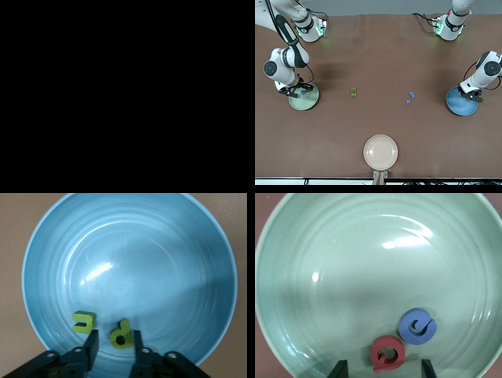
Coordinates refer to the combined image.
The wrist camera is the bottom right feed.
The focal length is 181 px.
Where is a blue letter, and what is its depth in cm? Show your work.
Position in the image: (417, 326)
Endpoints: (405, 313), (427, 341)
Apparent size = sqrt((427 - 405)^2 + (341 - 313)^2) = 36 px
Actual size: about 3.1 cm
Depth = focal length * actual size / apparent size = 181 * 3.1 / 36 = 15.6 cm
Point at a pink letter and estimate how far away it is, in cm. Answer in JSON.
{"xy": [388, 354], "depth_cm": 16.8}
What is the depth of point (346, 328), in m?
0.162
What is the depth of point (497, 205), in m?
0.139
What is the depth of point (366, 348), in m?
0.166
